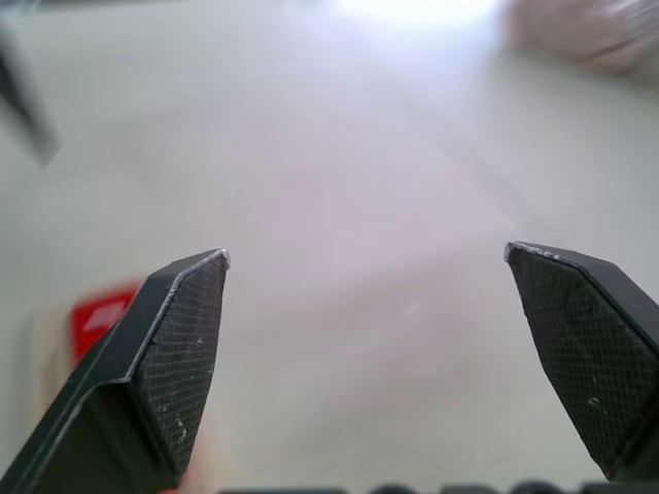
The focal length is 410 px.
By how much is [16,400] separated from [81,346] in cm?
3.2

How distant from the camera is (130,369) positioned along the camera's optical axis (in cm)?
5.7

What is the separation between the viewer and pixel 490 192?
280 mm

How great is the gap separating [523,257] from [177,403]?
0.08m

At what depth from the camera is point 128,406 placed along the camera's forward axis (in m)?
0.06

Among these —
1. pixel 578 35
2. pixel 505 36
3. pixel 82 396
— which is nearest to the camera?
pixel 82 396

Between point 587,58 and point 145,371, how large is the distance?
17.94 inches

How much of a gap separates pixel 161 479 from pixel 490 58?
1.621ft

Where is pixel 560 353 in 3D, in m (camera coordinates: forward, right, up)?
(0.079, 0.047, -0.021)

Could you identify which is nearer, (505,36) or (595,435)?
(595,435)

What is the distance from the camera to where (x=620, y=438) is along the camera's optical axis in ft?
0.21

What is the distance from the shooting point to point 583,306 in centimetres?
7.2

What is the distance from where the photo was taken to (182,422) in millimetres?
70

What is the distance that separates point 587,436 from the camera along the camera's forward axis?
0.07 metres

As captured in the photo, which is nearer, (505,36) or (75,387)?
(75,387)

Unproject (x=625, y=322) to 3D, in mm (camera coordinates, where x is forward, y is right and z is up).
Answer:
(63, 47, -12)

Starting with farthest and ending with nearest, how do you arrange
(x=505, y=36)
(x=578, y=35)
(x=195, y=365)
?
(x=505, y=36) > (x=578, y=35) > (x=195, y=365)

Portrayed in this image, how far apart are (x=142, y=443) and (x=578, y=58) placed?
46.0 cm

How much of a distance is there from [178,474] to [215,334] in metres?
0.03

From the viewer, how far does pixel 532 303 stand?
9.1 cm

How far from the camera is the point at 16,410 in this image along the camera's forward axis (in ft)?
0.56

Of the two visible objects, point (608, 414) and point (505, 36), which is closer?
point (608, 414)

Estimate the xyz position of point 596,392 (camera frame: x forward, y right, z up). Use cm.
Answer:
(6.9, 4.6, -2.5)
